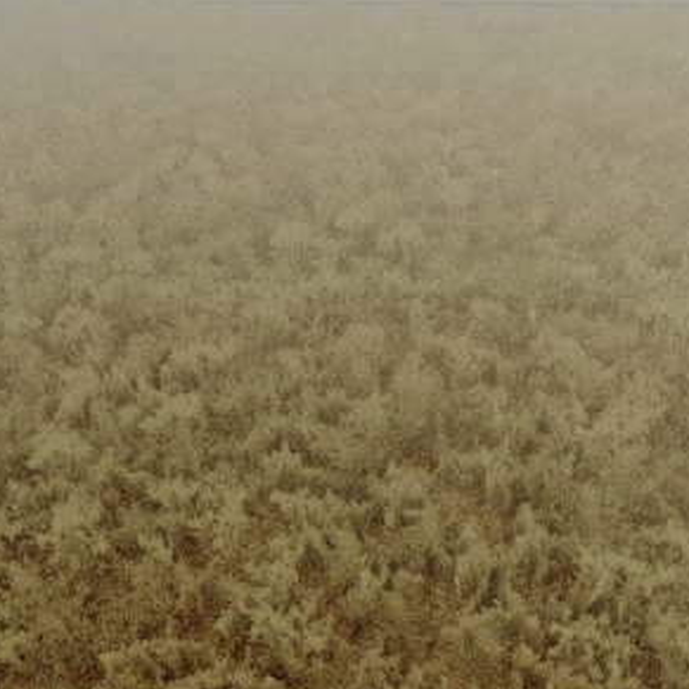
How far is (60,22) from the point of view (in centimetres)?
2331

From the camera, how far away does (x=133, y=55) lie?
19.6m

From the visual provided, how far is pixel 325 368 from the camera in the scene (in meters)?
7.83

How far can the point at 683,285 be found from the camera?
346 inches

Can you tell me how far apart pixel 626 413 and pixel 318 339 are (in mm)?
3216

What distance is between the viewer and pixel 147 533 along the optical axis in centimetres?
588

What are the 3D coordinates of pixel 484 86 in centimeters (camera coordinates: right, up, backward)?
(236, 447, -1420)

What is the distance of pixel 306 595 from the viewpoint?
218 inches

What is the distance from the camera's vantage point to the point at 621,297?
8.95 metres

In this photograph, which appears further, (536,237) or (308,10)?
(308,10)

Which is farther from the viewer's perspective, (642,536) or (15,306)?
(15,306)

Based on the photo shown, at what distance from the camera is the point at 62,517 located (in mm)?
5619

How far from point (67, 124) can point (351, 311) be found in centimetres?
914

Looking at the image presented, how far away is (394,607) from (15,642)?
9.02ft

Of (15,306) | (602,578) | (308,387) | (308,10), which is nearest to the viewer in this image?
(602,578)

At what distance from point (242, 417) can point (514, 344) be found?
9.69 ft

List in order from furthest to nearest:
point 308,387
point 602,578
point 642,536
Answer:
1. point 308,387
2. point 642,536
3. point 602,578

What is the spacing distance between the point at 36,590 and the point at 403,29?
16.8 meters

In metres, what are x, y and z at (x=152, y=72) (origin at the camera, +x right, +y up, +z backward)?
(-4.40, 6.10, -17.30)

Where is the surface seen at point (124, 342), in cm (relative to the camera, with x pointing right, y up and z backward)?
(-259, 2, -863)

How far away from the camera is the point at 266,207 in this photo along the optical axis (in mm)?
11021

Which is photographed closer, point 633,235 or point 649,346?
point 649,346

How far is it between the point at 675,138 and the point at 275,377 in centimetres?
727
